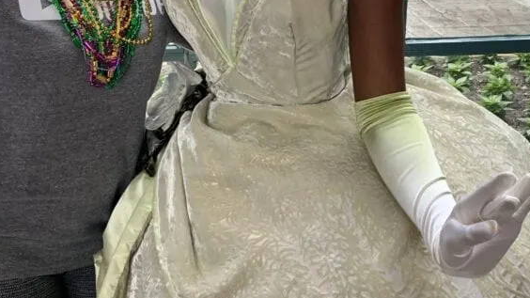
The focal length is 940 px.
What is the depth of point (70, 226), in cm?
141.0
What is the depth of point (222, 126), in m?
1.44
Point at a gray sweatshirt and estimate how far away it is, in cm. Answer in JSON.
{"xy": [7, 108], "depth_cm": 134.4}
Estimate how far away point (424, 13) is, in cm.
207.1
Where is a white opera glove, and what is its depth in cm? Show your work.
Position in the image: (432, 197)
Edge pixels: (357, 105), (506, 251)
Size in the image = sqrt((506 - 357)^2 + (251 - 105)^2) = 209 px
Real size: about 26.1 cm
Depth = focal length * real size / size in the image = 940 * 26.1 / 209 = 117.4 cm
